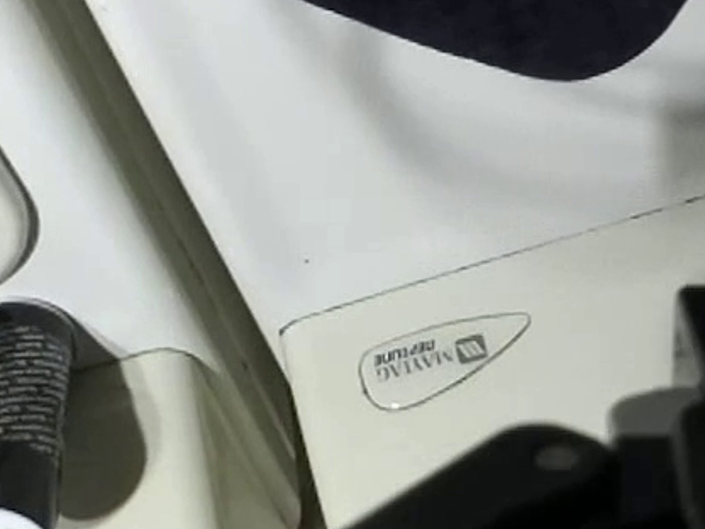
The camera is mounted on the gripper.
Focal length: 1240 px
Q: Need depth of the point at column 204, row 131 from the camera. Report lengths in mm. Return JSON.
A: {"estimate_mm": 404}
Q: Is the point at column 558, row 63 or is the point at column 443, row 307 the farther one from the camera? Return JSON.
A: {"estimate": "point at column 443, row 307"}
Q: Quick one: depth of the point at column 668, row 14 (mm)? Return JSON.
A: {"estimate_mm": 382}
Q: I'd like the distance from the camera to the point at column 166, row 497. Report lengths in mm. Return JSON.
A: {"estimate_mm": 449}
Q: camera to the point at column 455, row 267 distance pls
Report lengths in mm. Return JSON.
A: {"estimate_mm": 460}
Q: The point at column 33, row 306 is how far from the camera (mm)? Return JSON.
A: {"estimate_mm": 446}
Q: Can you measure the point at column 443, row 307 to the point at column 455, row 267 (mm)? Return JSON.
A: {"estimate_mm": 16}
